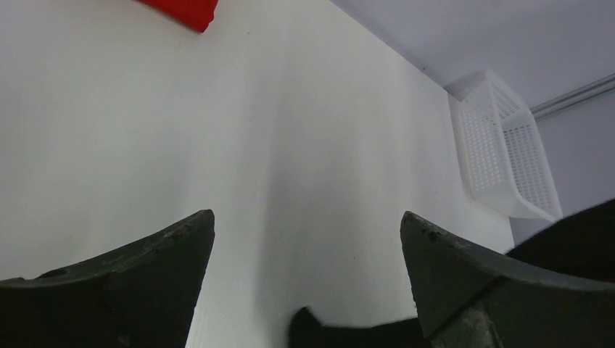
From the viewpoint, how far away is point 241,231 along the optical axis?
1.166ft

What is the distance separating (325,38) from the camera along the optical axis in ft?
1.89

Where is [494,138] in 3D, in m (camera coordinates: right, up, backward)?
(0.425, 0.086, -0.700)

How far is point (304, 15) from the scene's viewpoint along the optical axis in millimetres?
560

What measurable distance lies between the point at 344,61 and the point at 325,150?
21.1 cm

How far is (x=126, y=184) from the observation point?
11.79 inches

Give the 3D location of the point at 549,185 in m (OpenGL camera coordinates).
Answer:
(0.628, -0.026, -0.797)

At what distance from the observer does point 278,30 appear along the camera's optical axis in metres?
0.51

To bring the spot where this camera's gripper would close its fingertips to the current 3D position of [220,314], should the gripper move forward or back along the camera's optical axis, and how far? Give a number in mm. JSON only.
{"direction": "forward", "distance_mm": 164}

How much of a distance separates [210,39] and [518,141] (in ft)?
2.91

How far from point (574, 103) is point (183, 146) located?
1004 millimetres

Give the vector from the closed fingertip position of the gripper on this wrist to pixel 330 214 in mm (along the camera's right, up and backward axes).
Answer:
(34, -37, -294)

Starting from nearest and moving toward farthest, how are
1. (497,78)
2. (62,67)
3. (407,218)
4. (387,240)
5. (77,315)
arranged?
(77,315)
(407,218)
(62,67)
(387,240)
(497,78)

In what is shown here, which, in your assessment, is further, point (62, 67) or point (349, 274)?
point (349, 274)

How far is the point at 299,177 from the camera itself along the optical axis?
431 mm

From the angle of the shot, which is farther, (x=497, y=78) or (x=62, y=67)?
(x=497, y=78)

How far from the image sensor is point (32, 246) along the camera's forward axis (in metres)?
0.24

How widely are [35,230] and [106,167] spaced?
75mm

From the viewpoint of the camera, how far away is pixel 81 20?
12.77 inches

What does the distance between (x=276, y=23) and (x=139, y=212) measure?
37.1cm

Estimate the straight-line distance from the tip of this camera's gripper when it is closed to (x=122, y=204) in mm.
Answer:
224

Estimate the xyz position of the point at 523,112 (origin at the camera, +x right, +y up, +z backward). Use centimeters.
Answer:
(61.1, 17.8, -86.9)

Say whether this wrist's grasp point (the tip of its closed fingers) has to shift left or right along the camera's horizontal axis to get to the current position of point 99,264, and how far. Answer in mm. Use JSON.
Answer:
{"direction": "left", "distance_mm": 52}

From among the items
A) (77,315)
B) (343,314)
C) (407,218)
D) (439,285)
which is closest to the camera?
(77,315)

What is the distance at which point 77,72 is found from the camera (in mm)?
306

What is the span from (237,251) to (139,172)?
0.13 meters
